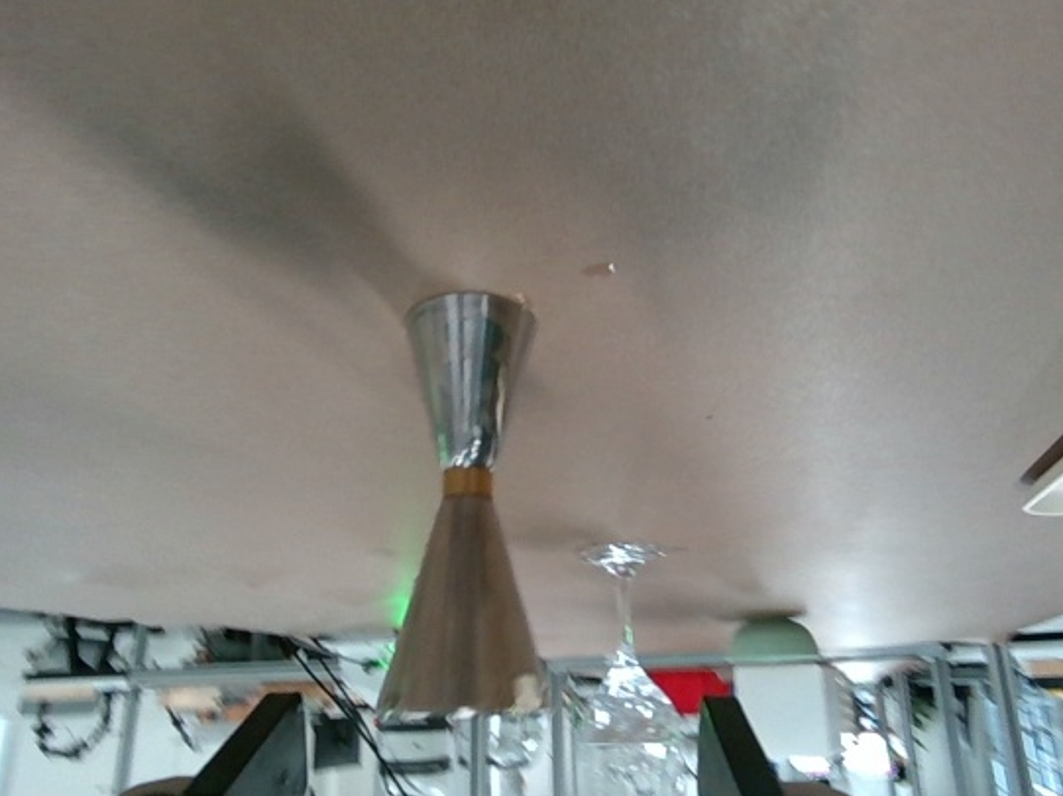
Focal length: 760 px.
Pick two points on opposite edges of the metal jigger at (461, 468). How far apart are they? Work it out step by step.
True span ~ 11.6 cm
Edges: (461, 293), (461, 712)
Apparent span = 712 - 293 = 419 px
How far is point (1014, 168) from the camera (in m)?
0.17
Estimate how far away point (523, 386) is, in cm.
28.4
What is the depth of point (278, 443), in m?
0.34
